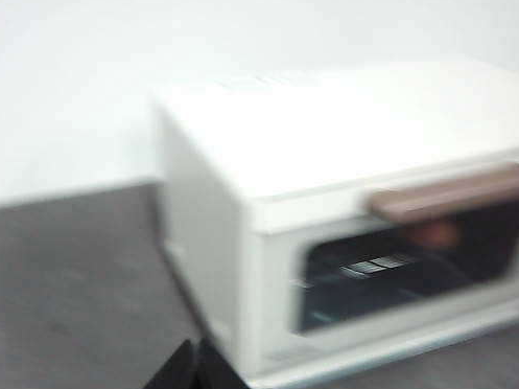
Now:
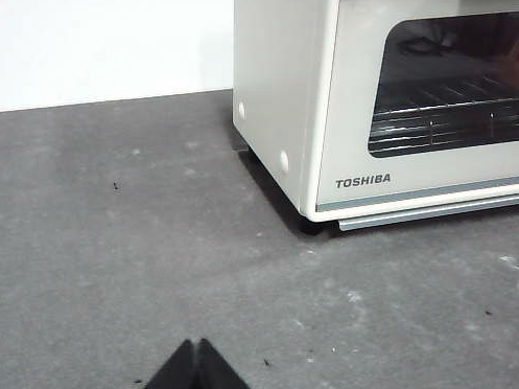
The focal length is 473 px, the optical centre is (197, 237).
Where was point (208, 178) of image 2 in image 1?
[145, 312]
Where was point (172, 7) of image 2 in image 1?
[103, 115]
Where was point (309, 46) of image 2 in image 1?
[231, 261]
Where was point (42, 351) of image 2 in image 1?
out of view
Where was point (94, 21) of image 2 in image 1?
[24, 131]
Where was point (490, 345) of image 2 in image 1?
out of view
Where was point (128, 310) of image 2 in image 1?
out of view
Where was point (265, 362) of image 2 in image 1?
out of view
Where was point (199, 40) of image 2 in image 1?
[131, 141]
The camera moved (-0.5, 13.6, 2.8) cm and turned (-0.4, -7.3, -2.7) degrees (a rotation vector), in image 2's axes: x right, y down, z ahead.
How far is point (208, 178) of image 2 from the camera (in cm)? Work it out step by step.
Same point in image 1: (145, 312)
Lens distortion: small
Corrected for the turn = (145, 312) rotated by (0.4, 7.3, 2.7) degrees = (202, 307)
Shift in y = 307 - 178 = 129 px
Pixels from centre = 307 - 237 = 70 px
Depth = (focal length * move down - pixels from centre * move ahead) / shift = (473 * 13.6 - 70 * 2.8) / 129 = (6432.8 - 196) / 129 = 6236.8 / 129 = 48.3 cm
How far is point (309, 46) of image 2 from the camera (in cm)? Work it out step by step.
Same point in image 1: (231, 261)
Lens distortion: small
Corrected for the turn = (231, 261) rotated by (0.4, 7.3, 2.7) degrees = (291, 261)
Shift in y = 261 - 46 = 215 px
Pixels from centre = 261 - 237 = 24 px
Depth = (focal length * move down - pixels from centre * move ahead) / shift = (473 * 13.6 - 24 * 2.8) / 215 = (6432.8 - 67.2) / 215 = 6365.6 / 215 = 29.6 cm
